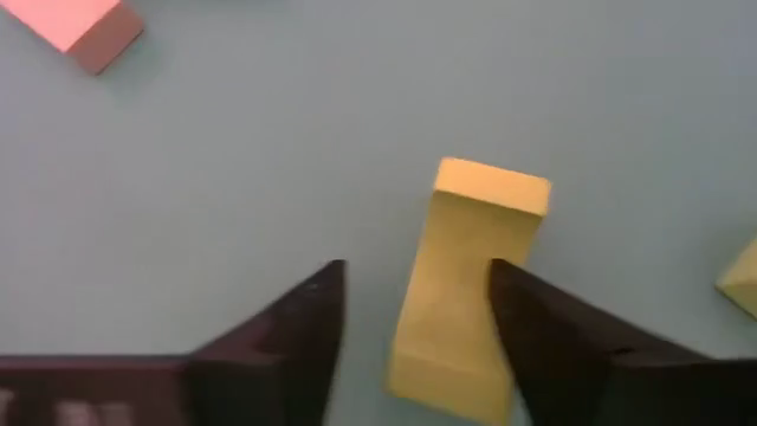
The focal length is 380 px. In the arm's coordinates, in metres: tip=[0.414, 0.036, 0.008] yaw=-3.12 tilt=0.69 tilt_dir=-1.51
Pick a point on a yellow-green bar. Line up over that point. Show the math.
Yellow-green bar: at (466, 295)
Spot straight below the gripper: (417, 283)
Gap right in the image ≈ 0.012 m
Gap up in the image ≈ -0.004 m
Image right, in the arm's axes = (cos(yaw), sin(yaw)) = (cos(-3.12), sin(-3.12)) = (-1.000, -0.022)
Image up, in the arm's axes = (-sin(yaw), cos(yaw)) = (0.022, -1.000)
Move = gap right × image right + gap up × image up = 0.012 × (-1.000, -0.022) + (-0.004) × (0.022, -1.000) = (-0.012, 0.004) m
Goal = tip + move = (0.414, 0.036) + (-0.012, 0.004) = (0.402, 0.040) m
Length of the move = √((-0.012)² + 0.004²) = 0.013 m
Lined up before the move (within 0.02 m)? 0.013 < 0.02, so yes
